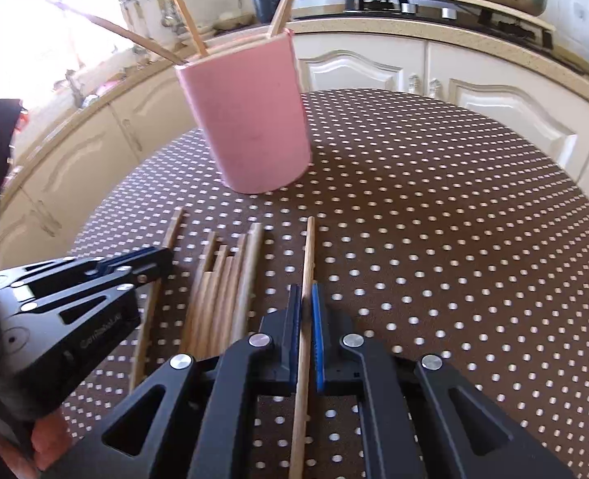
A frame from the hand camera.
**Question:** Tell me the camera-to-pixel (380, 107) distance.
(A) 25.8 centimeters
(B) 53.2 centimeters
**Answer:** (A) 25.8 centimeters

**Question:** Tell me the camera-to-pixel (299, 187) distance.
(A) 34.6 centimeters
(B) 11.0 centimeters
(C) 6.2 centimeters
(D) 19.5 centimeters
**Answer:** (D) 19.5 centimeters

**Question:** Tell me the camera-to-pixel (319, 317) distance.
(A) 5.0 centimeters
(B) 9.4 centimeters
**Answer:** (B) 9.4 centimeters

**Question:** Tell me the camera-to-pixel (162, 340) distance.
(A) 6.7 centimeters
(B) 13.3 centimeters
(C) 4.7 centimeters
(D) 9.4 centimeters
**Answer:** (B) 13.3 centimeters

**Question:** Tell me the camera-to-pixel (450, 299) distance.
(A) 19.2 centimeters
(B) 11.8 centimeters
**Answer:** (B) 11.8 centimeters

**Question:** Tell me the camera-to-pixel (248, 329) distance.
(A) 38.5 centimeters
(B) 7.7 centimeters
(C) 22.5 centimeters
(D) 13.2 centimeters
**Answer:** (D) 13.2 centimeters

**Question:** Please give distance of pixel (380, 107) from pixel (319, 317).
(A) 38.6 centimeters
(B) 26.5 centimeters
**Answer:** (B) 26.5 centimeters

